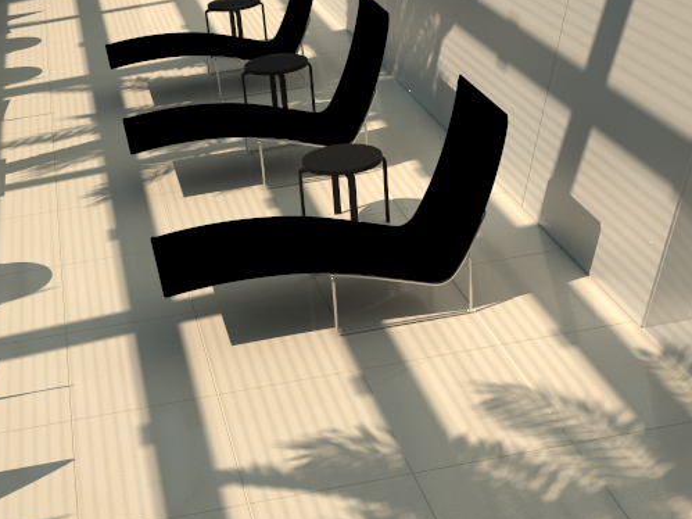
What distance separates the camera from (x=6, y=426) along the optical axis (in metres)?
6.60

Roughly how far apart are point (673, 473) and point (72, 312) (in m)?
4.04

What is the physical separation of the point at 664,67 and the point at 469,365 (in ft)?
6.36

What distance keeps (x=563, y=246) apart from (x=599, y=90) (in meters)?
0.98

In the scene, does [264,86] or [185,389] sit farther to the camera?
[264,86]

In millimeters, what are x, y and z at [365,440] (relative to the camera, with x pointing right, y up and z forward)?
(103, -916, 6174)

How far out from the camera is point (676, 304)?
7.06m

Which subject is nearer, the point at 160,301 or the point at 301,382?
the point at 301,382

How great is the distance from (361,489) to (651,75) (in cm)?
304

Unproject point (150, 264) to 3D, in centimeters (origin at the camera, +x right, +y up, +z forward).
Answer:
(-136, -4, 854)

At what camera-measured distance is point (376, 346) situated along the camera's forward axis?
7.13 meters

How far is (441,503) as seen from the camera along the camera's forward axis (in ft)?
18.4

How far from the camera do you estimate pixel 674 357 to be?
22.1 feet

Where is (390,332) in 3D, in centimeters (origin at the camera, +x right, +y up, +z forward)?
(26, -43, 728)

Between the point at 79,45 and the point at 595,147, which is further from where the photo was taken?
the point at 79,45

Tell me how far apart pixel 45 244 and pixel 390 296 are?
2825mm

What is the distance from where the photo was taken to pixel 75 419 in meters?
6.61

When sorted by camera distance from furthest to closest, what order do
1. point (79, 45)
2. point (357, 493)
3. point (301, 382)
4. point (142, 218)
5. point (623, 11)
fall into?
point (79, 45), point (142, 218), point (623, 11), point (301, 382), point (357, 493)

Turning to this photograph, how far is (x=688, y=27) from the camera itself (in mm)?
6908

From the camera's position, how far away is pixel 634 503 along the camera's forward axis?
18.0ft

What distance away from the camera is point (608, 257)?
7.55 m

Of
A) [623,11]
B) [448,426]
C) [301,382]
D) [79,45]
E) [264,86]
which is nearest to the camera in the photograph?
[448,426]

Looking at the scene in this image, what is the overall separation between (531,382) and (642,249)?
44.1 inches
